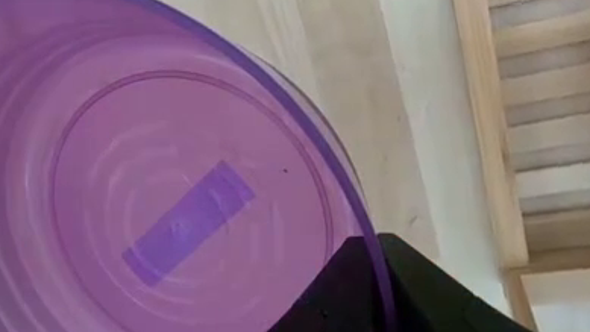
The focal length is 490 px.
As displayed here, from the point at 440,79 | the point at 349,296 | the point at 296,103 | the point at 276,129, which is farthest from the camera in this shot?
the point at 440,79

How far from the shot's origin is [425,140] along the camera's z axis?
0.940 feet

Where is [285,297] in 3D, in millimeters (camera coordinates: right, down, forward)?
(-2, 35, 131)

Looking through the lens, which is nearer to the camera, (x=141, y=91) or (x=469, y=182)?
(x=141, y=91)

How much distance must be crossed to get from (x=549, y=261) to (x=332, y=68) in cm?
16.6

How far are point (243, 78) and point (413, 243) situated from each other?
21.8cm

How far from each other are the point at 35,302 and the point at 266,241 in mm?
66

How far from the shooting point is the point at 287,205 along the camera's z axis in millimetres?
125

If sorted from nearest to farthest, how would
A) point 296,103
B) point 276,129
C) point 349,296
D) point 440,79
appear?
1. point 349,296
2. point 296,103
3. point 276,129
4. point 440,79

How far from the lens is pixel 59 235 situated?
0.449 feet

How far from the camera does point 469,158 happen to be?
281 mm

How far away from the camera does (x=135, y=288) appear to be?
5.52 inches

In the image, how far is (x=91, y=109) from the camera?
12.6 cm

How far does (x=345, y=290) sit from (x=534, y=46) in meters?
0.23

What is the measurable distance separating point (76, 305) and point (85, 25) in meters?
0.08

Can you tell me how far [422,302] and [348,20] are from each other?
0.775 ft

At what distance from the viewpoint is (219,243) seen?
5.27 inches

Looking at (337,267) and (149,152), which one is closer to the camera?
(337,267)

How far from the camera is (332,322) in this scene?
0.216 feet

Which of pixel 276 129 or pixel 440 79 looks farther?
pixel 440 79

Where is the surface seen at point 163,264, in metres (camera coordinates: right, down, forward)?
(-0.037, 0.028, 0.138)

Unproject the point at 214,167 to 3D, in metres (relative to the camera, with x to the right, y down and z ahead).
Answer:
(-0.021, 0.000, 0.129)

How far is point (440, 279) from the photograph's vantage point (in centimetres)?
8.0
